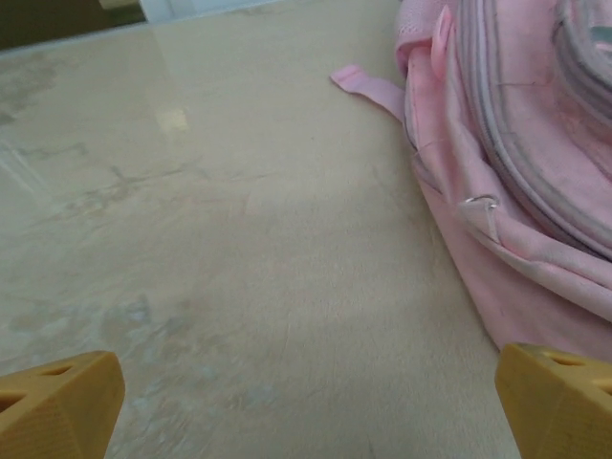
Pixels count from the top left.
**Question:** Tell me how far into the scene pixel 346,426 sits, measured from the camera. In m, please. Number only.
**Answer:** 0.144

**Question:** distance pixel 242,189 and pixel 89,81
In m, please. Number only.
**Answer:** 0.198

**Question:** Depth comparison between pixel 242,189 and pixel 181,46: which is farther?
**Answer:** pixel 181,46

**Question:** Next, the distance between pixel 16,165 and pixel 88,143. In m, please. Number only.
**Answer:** 0.049

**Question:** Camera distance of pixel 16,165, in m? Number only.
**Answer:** 0.255

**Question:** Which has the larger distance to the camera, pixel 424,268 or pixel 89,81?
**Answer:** pixel 89,81

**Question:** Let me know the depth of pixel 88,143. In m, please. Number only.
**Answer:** 0.262

